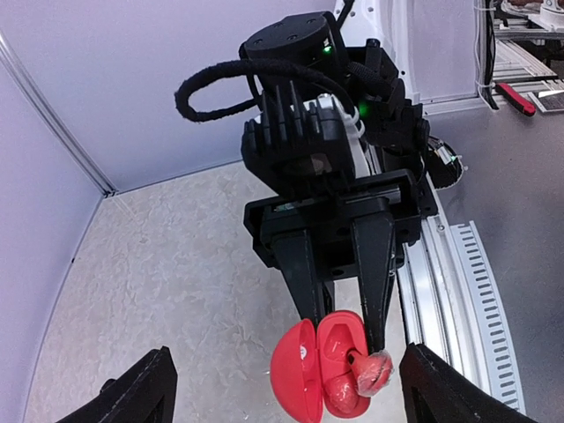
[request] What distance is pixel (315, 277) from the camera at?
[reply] 5.8 inches.
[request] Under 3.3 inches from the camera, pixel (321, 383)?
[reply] No.
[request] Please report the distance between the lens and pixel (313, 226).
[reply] 6.3 inches.
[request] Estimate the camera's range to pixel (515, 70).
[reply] 23.4 inches.
